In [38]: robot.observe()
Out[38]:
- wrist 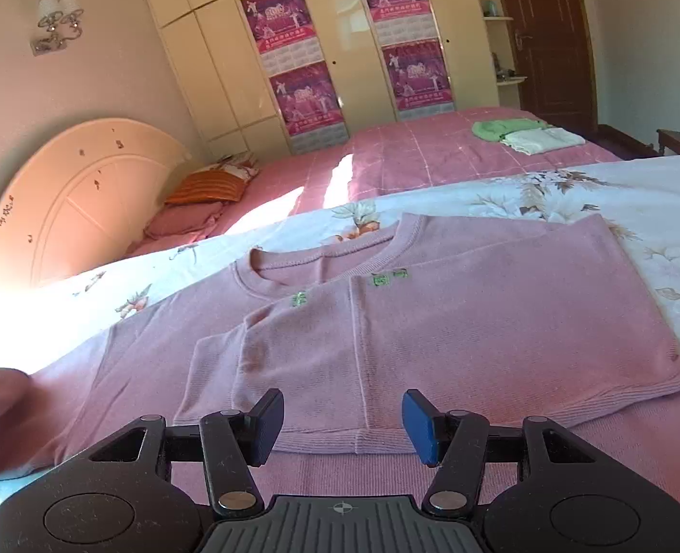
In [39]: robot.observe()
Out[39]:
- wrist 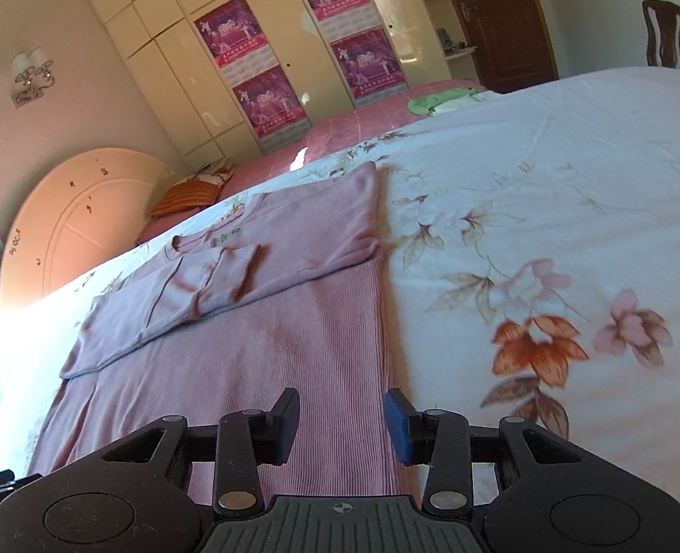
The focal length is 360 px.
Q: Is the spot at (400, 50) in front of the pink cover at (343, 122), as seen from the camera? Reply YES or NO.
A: NO
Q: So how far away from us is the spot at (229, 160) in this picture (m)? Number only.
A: 2.531
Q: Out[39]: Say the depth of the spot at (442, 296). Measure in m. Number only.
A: 0.248
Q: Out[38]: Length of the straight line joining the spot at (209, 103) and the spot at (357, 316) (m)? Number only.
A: 2.440
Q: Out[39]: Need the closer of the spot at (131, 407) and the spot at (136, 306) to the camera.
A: spot at (131, 407)
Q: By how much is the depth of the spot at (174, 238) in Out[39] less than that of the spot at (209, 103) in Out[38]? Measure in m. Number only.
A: 1.581
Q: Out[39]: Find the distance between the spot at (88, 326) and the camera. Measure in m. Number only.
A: 0.510
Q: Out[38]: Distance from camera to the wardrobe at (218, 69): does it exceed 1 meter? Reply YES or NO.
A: YES
